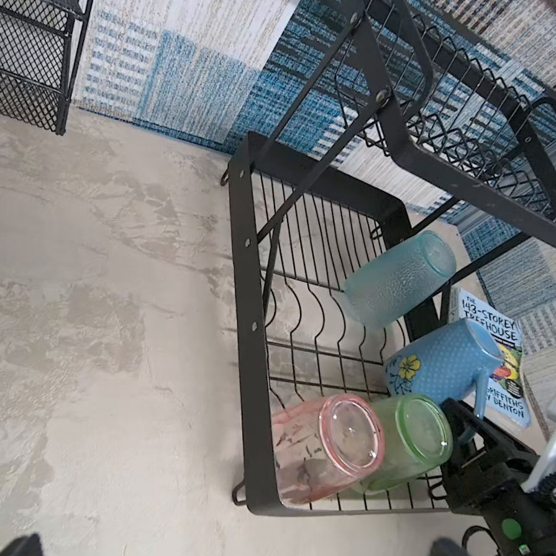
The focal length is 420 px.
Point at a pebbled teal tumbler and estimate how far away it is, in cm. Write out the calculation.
Location: (396, 281)
Opposite edges: (383, 253), (417, 304)
Apparent size = sqrt((417 - 383)**2 + (304 - 253)**2) = 61 px
True size ~ 6.9 cm
Distance from the camera = focal length * true size / apparent size = 420 * 6.9 / 61 = 47.5 cm
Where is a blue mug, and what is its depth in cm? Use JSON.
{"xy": [445, 364], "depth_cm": 44.3}
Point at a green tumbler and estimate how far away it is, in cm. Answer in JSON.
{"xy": [416, 426], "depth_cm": 37.3}
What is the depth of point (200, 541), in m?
0.357
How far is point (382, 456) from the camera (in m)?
0.336
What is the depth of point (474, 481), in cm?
39.2
